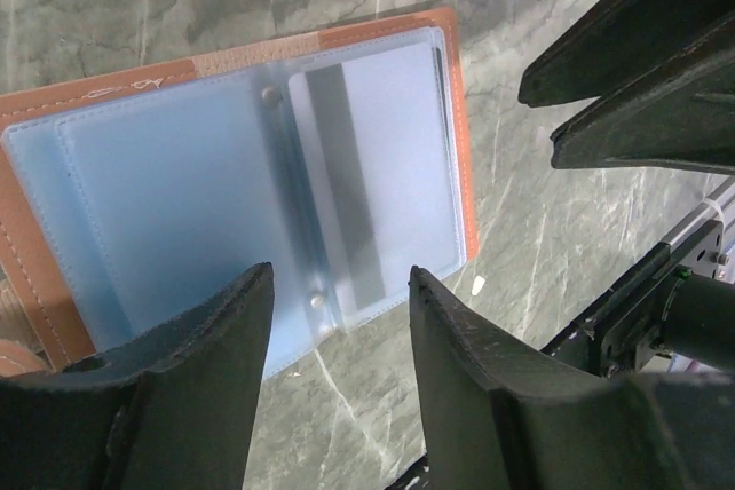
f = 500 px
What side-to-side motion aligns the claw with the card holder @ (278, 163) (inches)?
0.7in to the left
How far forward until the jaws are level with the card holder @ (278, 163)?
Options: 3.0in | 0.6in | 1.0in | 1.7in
1.0in
